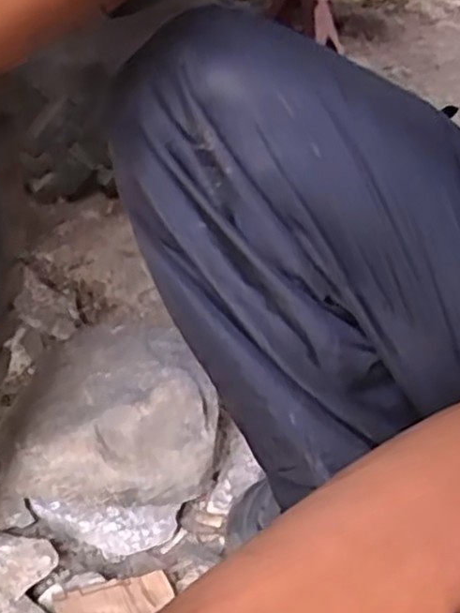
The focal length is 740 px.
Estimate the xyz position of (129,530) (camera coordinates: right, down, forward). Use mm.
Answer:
(-92, 205, 654)

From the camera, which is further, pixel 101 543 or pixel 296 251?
pixel 101 543

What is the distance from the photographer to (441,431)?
30.0 cm

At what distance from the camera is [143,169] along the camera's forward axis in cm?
43.6

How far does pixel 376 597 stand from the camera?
244 millimetres

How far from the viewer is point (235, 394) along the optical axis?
0.520 m

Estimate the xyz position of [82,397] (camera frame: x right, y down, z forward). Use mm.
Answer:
(-133, 83, 656)

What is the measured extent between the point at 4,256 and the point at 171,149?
0.139 meters

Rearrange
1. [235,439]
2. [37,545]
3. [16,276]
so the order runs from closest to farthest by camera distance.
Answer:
[16,276] < [37,545] < [235,439]

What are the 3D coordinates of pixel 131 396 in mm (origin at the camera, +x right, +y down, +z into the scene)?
(-87, 80, 642)

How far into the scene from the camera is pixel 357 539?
0.258 metres

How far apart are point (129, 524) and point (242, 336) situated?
270mm

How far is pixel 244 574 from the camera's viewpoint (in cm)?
24.1

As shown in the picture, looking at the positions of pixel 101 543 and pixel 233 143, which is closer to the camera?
pixel 233 143

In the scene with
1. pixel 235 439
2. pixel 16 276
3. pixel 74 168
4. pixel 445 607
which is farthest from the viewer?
pixel 74 168

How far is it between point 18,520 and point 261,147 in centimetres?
42.5

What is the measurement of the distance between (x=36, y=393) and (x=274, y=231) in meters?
0.359

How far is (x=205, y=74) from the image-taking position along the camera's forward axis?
40.8 centimetres

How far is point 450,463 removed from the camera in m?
0.281

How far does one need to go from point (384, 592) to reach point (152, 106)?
287 mm

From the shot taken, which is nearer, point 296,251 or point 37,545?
point 296,251

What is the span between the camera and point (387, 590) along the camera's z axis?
246 millimetres

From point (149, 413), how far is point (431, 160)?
313 mm
